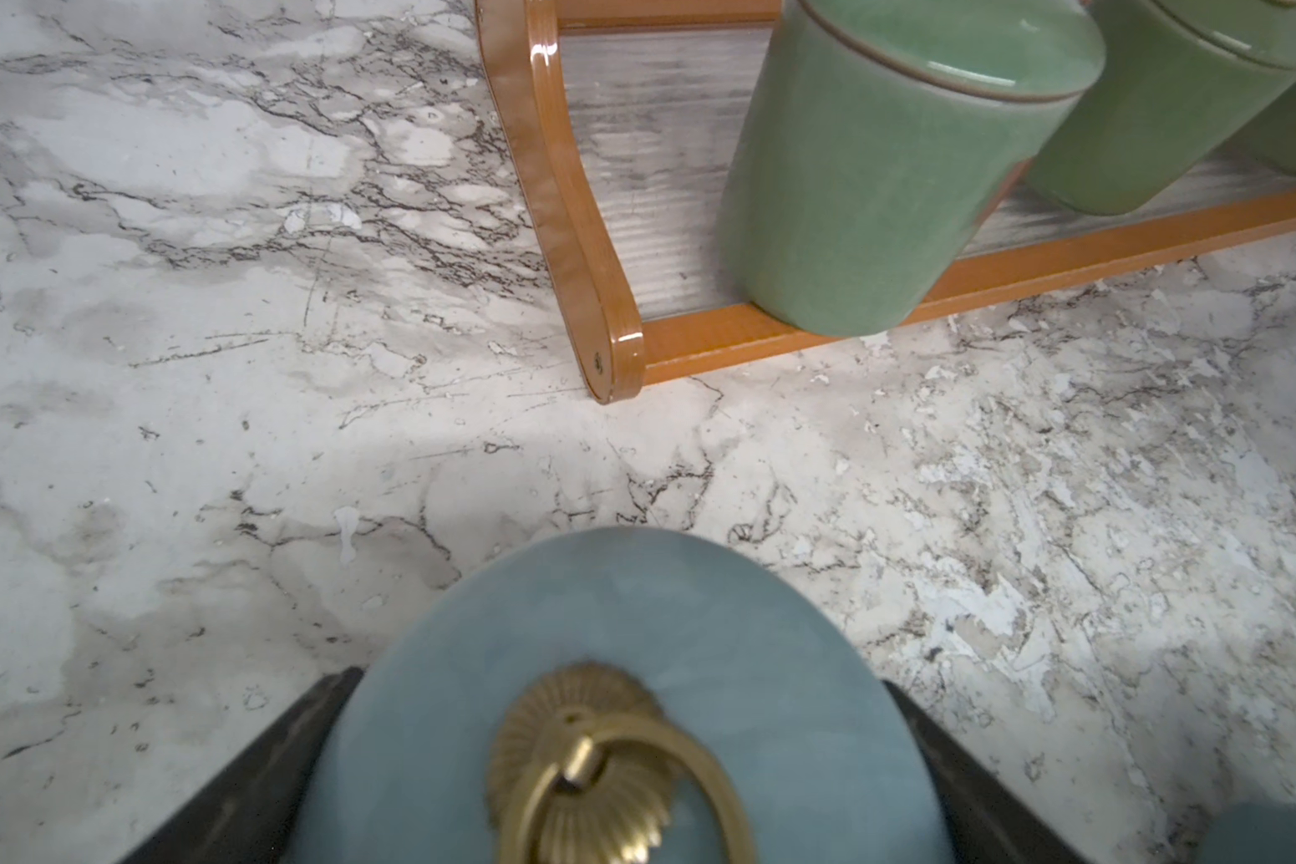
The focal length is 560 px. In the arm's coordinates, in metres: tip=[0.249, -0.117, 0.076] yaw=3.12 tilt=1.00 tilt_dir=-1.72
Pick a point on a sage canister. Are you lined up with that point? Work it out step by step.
Sage canister: pixel (933, 60)
Spot straight below the gripper: (599, 698)
Offset right in the image ~ 0.064 m
Offset up in the image ~ 0.111 m
Image right, in the arm's axes = (cos(yaw), sin(yaw)) = (cos(3.12), sin(3.12)) = (-1.000, 0.022)
Image up, in the arm's axes = (-sin(yaw), cos(yaw)) = (-0.022, -1.000)
Move = offset right * image right + offset up * image up = 0.064 * (-1.000, 0.022) + 0.111 * (-0.022, -1.000) = (-0.066, -0.110) m
Goal = tip + move = (0.249, -0.117) + (-0.066, -0.110) = (0.183, -0.227) m
Length of the move = sqrt((-0.066)**2 + (-0.110)**2) = 0.128 m
Lined up (within 0.02 m)? 0.128 >= 0.02, so no
